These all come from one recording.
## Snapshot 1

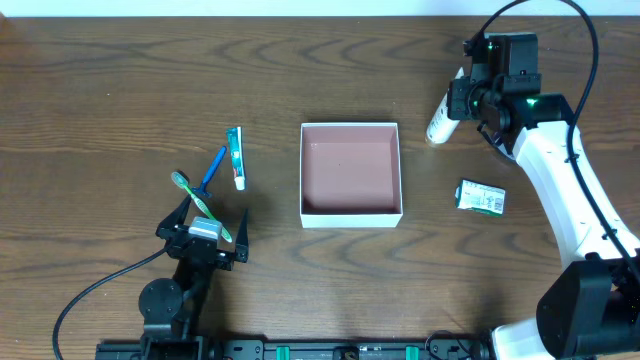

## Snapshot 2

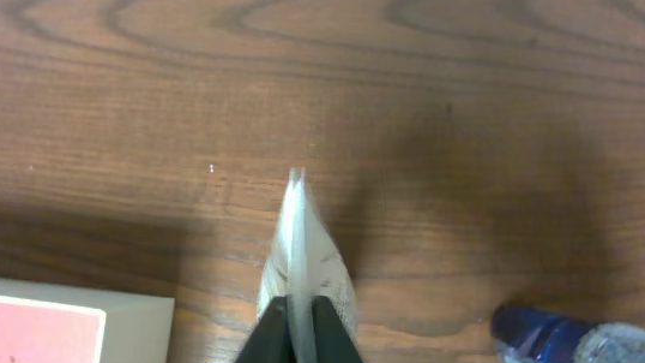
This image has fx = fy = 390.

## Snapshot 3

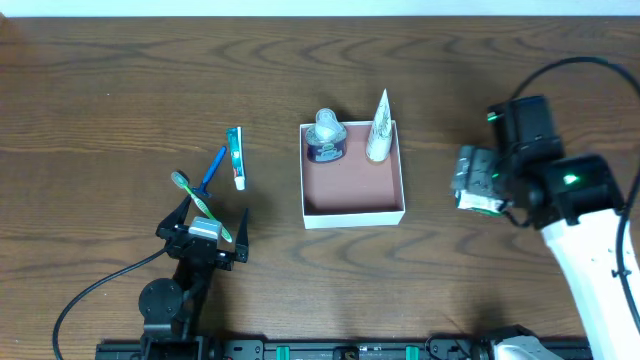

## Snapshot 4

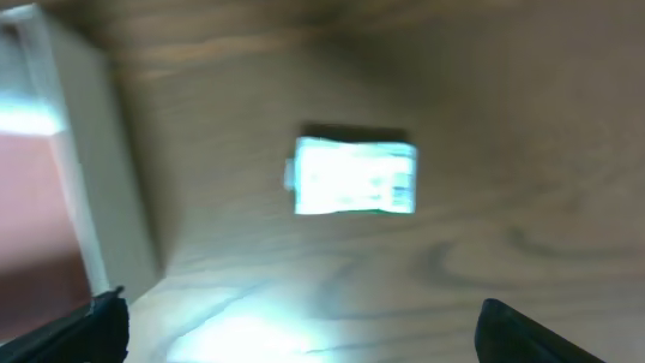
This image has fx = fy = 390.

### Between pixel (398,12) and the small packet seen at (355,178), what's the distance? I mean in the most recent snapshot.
5.6 inches.

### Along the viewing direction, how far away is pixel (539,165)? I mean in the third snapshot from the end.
11.4 inches.

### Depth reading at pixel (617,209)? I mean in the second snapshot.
11.1 inches.

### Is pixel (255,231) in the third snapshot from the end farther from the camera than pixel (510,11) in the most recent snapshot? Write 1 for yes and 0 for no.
0

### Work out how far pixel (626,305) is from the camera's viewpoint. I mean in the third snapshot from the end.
10.5 inches.

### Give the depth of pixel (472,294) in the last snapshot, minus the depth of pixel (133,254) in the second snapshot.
2.1 inches.

